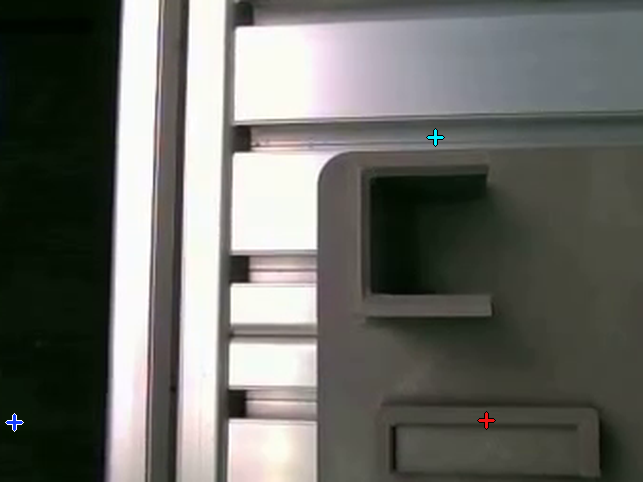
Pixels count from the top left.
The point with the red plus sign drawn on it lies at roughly 191 mm from the camera.
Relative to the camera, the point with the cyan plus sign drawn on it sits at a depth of 215 mm.
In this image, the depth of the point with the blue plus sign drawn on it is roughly 1017 mm.
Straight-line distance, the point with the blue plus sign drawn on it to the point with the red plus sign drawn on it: 962 mm.
